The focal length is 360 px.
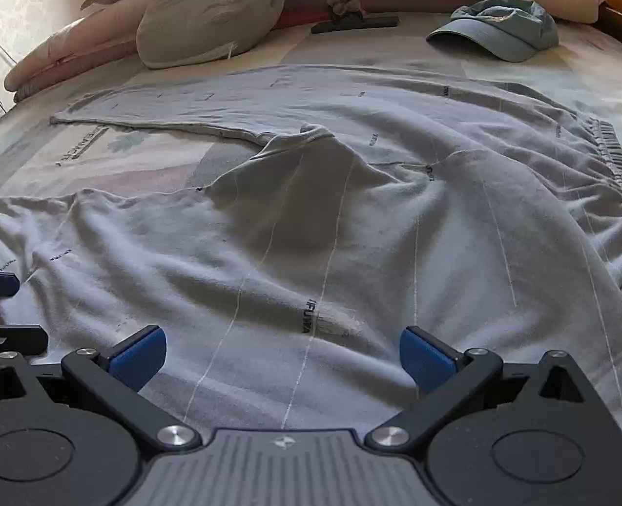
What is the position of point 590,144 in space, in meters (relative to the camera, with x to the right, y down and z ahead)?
(0.220, -0.082, 0.212)

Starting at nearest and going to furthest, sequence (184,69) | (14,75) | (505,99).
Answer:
(505,99) < (184,69) < (14,75)

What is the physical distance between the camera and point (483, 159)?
206mm

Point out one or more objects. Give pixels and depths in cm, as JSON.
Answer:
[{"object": "bed", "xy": [150, 154], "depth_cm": 32.7}]

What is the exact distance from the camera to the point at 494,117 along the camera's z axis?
265mm

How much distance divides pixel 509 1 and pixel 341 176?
0.55m

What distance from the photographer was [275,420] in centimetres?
13.4

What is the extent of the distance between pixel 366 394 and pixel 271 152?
5.86 inches

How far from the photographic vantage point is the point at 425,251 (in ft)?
0.59

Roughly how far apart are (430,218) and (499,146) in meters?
0.10

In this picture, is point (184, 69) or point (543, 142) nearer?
point (543, 142)

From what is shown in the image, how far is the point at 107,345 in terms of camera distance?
0.552ft

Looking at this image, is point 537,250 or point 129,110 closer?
point 537,250

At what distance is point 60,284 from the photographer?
0.21 m

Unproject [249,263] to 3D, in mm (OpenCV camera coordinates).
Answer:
(-33, 5, 195)

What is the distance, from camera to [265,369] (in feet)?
0.49

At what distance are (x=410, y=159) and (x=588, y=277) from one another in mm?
135

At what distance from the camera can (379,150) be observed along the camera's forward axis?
0.802 feet
